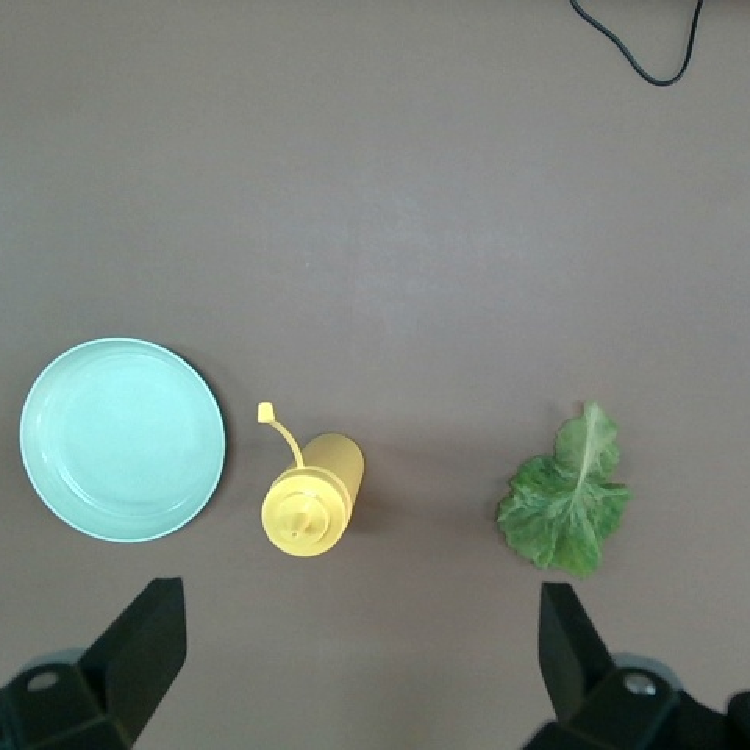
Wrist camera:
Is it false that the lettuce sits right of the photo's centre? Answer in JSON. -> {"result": "no"}
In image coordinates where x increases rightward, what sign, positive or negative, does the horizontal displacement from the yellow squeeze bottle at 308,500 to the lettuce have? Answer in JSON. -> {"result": "positive"}
